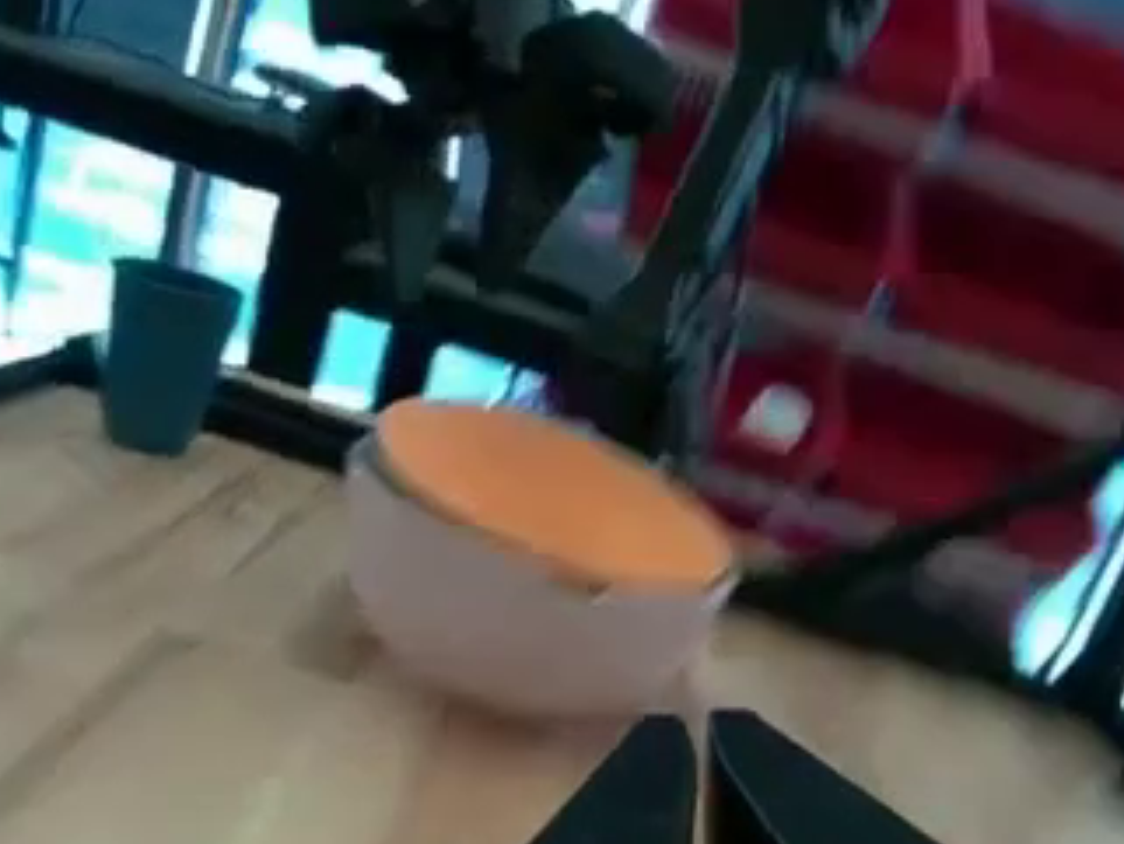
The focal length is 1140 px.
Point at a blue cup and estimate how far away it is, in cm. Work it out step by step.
Pixel: (169, 351)
Endpoints: (98, 347), (219, 368)
Size in pixels = √((219 - 98)² + (368 - 347)²) = 123 px
Physical size ≈ 7.0 cm
Depth = focal length × physical size / size in pixels = 1140 × 7.0 / 123 = 64.9 cm
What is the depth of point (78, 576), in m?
0.517
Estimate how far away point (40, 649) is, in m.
0.450
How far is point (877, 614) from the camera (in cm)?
83.5
